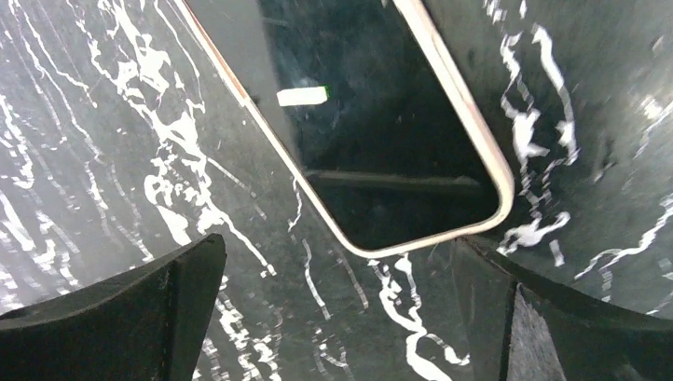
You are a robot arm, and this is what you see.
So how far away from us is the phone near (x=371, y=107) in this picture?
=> 14.3 centimeters
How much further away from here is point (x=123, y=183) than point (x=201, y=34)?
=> 8.0 centimeters
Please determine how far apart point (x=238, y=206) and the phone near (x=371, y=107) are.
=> 9.9 centimeters
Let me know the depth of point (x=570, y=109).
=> 12.0 centimeters
